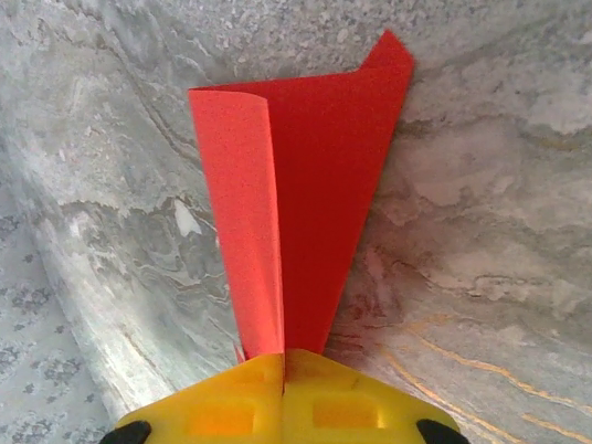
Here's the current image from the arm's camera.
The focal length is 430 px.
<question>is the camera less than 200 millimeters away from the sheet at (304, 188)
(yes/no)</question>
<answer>Yes.</answer>
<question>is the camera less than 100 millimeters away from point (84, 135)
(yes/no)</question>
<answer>No.</answer>
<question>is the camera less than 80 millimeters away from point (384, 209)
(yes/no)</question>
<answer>No.</answer>
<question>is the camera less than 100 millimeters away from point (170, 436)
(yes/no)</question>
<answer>Yes.</answer>
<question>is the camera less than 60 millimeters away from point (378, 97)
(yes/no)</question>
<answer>No.</answer>
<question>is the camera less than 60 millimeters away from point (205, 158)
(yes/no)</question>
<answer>No.</answer>
